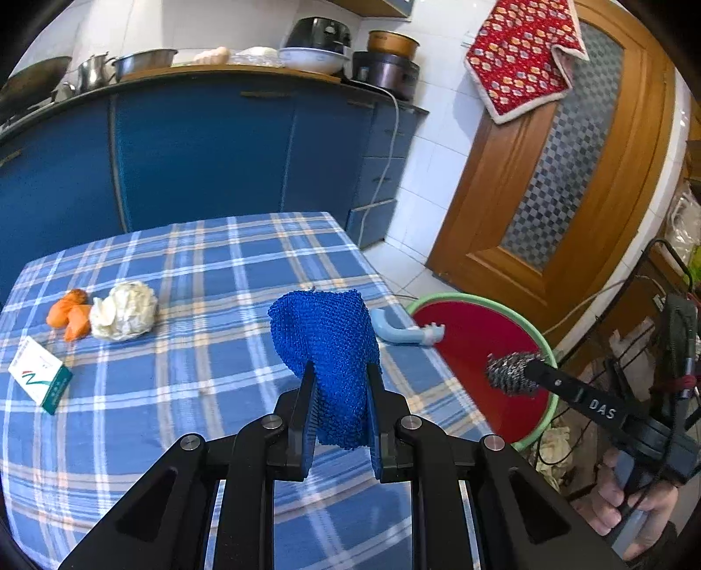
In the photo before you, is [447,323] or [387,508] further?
[447,323]

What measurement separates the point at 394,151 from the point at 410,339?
1.107m

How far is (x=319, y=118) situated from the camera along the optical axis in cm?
67.2

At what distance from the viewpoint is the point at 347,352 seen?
0.109 metres

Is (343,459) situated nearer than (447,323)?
Yes

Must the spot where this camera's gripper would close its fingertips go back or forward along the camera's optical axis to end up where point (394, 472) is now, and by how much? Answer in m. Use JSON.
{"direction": "back", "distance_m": 0.066}

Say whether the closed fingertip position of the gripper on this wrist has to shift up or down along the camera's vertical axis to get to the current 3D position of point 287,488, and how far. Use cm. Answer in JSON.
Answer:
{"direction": "down", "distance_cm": 8.8}

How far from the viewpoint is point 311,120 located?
2.160 ft

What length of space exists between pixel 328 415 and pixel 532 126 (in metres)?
1.248

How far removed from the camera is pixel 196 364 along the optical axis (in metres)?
0.195

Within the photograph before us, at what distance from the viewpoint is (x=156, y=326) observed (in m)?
0.210

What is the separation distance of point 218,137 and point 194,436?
0.639 meters

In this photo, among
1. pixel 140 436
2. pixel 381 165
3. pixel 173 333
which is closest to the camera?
pixel 140 436

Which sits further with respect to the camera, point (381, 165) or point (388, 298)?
point (381, 165)

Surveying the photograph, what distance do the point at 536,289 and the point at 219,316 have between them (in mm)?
1323

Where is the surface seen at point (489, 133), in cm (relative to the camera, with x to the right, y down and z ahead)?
(61.3, -70.0, 86.6)

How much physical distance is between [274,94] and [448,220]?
3.205 ft

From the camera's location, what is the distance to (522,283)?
109.5 cm

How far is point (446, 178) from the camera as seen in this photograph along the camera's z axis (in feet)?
3.801

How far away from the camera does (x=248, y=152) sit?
1.901 ft

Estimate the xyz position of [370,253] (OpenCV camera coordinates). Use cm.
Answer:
(13.7, -24.6, 142.1)

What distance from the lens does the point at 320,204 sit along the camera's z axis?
93.8 centimetres

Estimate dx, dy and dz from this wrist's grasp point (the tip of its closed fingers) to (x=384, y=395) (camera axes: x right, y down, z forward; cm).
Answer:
(1.5, 0.0, -3.6)

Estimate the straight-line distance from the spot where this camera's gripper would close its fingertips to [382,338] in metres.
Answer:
0.125

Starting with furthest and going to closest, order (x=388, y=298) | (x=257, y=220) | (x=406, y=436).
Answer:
(x=257, y=220)
(x=388, y=298)
(x=406, y=436)

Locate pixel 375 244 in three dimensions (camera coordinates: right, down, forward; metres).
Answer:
(0.172, -0.307, 1.494)

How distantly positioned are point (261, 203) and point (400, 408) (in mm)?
754
